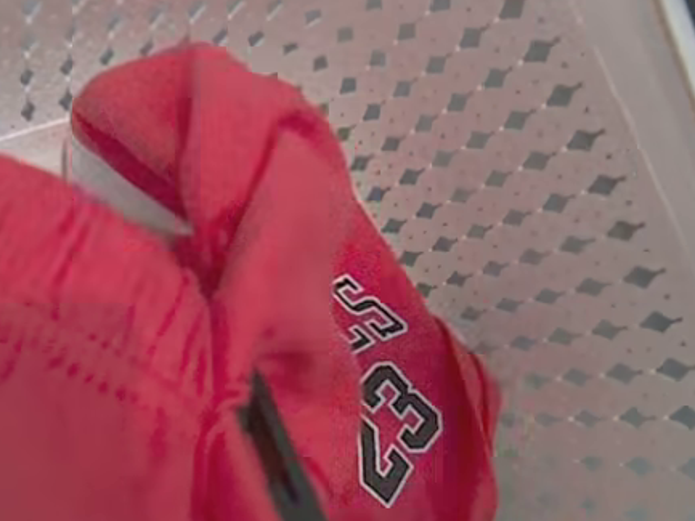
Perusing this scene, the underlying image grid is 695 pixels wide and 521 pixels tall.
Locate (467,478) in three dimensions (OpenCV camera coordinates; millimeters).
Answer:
(37, 67, 247)

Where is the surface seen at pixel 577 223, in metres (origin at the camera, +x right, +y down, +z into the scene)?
(0.061, -0.009, 0.234)

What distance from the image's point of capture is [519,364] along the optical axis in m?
0.262

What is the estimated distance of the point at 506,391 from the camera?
0.876 ft

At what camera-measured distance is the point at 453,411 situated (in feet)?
0.833

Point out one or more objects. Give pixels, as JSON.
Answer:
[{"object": "red garment", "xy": [61, 433]}]

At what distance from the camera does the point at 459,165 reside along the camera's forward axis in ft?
0.830

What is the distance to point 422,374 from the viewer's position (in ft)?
0.825

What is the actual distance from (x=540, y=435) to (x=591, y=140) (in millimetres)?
94

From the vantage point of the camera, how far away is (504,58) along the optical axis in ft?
0.734

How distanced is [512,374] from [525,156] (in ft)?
0.232

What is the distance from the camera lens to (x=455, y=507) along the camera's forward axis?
246 millimetres

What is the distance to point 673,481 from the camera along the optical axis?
225 mm
